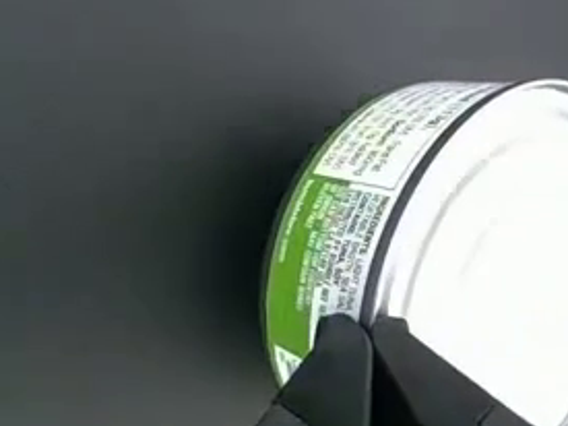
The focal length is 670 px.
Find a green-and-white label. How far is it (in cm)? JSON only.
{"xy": [354, 180], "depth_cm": 11.7}
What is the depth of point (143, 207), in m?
0.137
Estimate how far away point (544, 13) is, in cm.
20.7
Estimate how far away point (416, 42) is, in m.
0.176
